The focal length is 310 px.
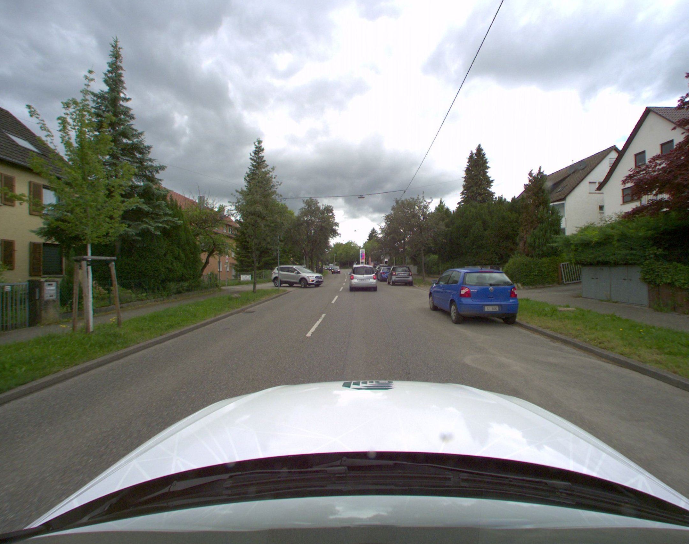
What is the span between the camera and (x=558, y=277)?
15.9 meters

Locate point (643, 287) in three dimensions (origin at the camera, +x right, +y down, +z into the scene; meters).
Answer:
(9.05, 0.45, 8.84)

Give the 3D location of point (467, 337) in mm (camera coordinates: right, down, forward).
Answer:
(2591, 1352, 6375)

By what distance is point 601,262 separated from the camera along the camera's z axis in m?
10.3

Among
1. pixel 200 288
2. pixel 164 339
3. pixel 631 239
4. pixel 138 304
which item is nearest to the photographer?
pixel 164 339

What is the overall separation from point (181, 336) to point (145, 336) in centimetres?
78

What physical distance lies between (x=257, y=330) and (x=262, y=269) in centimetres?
3165

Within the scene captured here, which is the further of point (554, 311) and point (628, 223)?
point (628, 223)

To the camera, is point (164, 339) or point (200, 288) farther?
point (200, 288)

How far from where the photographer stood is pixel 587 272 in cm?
1113

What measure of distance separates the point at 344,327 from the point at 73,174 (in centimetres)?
640

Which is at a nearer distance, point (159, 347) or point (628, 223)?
point (159, 347)

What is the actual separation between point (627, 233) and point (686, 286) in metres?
2.10

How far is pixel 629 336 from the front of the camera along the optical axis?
5.51 metres

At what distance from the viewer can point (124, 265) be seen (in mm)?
13552

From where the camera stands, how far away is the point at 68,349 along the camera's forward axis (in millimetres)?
5902

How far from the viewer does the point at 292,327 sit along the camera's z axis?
26.3ft

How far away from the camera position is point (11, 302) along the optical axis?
8561 mm

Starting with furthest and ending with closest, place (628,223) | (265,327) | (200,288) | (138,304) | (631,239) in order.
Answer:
1. (200,288)
2. (138,304)
3. (628,223)
4. (631,239)
5. (265,327)

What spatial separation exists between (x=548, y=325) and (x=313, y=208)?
34.7 meters

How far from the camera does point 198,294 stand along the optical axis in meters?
17.7

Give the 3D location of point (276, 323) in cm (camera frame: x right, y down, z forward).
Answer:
(-181, 138, 863)

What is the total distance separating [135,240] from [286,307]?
755 centimetres
